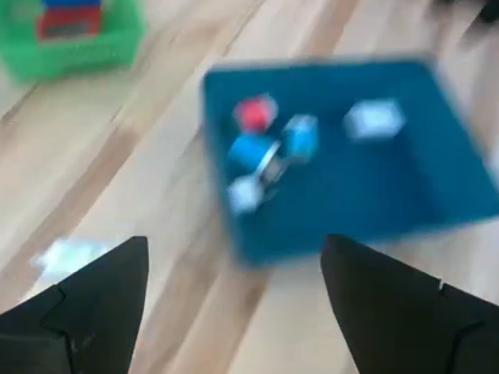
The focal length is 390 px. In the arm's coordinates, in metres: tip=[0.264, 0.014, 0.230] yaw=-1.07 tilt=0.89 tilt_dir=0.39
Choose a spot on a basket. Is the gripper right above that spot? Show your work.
Basket: pixel (36, 60)
Spot straight below the gripper: (176, 356)
Error right in the image ≈ -0.154 m
Error up in the image ≈ 0.262 m
Image right, in the arm's axes = (cos(yaw), sin(yaw)) = (cos(-1.07), sin(-1.07)) = (0.480, -0.877)
Image up, in the arm's axes = (-sin(yaw), cos(yaw)) = (0.877, 0.480)
Move = error right × image right + error up × image up = -0.154 × (0.480, -0.877) + 0.262 × (0.877, 0.480) = (0.156, 0.261) m
Goal = tip + move = (0.264, 0.014) + (0.156, 0.261) = (0.420, 0.275) m
Length of the move = √(0.156² + 0.261²) = 0.304 m
Lined up (within 0.02 m)? 0.304 ≥ 0.02, so no
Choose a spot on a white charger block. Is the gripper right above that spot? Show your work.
White charger block: pixel (374, 120)
Spot straight below the gripper: (176, 356)
Error right in the image ≈ 0.205 m
Error up in the image ≈ 0.237 m
Image right, in the arm's axes = (cos(yaw), sin(yaw)) = (cos(-1.07), sin(-1.07)) = (0.480, -0.877)
Image up, in the arm's axes = (-sin(yaw), cos(yaw)) = (0.877, 0.480)
Move = error right × image right + error up × image up = 0.205 × (0.480, -0.877) + 0.237 × (0.877, 0.480) = (0.306, -0.066) m
Goal = tip + move = (0.264, 0.014) + (0.306, -0.066) = (0.570, -0.052) m
Length of the move = √(0.306² + (-0.066)²) = 0.313 m
Lined up (within 0.02 m)? 0.313 ≥ 0.02, so no
